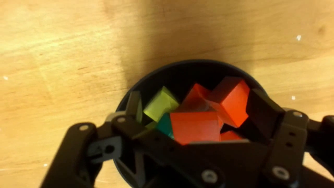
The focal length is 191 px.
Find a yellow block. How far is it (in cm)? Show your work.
Location: (160, 104)
Endpoints: (149, 117), (171, 95)
Apparent size = √((171 − 149)² + (117 − 95)²) = 31 px
True size ≈ 3.6 cm
Depth = focal length × true size ÷ apparent size = 191 × 3.6 ÷ 31 = 22.2 cm
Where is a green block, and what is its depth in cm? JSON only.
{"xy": [165, 124], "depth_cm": 20.5}
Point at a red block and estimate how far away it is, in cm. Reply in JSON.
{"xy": [195, 127], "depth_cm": 18.6}
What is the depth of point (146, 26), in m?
0.229
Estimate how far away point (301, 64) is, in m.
0.240
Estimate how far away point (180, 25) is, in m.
0.228
